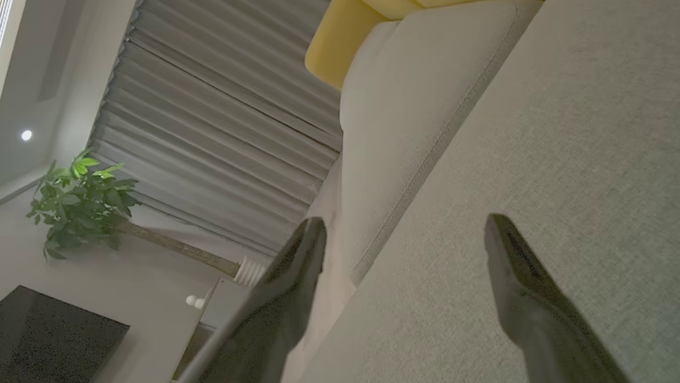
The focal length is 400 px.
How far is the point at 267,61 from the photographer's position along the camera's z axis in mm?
3566

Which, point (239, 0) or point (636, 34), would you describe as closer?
point (636, 34)

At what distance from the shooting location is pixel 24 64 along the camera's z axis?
3.047 meters

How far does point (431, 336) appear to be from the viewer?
0.265m

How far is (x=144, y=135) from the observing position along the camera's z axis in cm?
385.7

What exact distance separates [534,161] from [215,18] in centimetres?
368.4

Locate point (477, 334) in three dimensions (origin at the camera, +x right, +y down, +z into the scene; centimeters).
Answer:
(8.1, 8.5, 22.3)

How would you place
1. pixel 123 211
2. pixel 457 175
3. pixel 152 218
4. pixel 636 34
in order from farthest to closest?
1. pixel 152 218
2. pixel 123 211
3. pixel 457 175
4. pixel 636 34

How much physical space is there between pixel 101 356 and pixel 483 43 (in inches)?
113.05

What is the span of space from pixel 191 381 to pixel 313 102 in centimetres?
371.8

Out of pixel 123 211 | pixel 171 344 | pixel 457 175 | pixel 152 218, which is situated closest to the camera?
pixel 457 175

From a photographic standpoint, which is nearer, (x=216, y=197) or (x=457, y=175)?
(x=457, y=175)

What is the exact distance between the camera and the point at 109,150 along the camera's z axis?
12.844 ft

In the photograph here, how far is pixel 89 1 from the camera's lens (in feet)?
10.751

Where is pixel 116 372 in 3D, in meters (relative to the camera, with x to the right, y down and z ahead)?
(-1.367, 1.123, 2.614)

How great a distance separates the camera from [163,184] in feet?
13.207

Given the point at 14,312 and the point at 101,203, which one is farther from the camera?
the point at 101,203

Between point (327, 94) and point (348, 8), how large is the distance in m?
1.132

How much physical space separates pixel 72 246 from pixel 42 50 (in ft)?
4.747

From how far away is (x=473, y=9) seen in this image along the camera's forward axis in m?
0.698

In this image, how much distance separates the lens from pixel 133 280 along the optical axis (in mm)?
3290

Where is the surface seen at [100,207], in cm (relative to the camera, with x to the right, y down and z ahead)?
(-177.5, 12.5, 322.8)

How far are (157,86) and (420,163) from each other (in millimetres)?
3617
